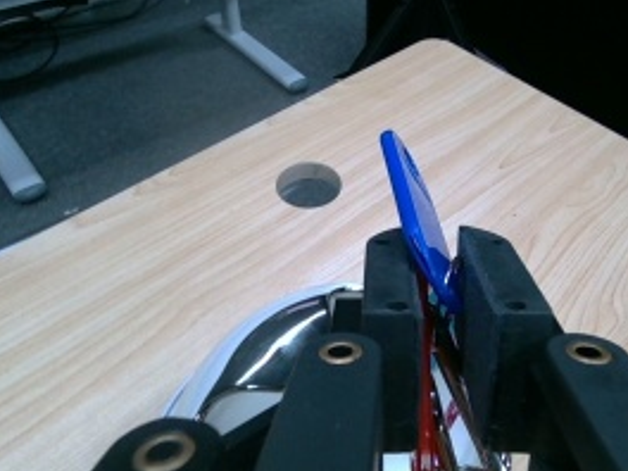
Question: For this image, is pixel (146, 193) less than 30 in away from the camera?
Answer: Yep

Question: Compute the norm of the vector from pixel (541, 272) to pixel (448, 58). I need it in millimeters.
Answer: Approximately 268 mm.

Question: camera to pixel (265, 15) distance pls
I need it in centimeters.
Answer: Depth: 186.3 cm.

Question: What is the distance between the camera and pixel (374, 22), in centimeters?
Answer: About 159.7 cm.

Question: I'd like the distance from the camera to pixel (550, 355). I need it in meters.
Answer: Depth: 0.066 m.

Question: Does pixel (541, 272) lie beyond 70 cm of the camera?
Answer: Nope

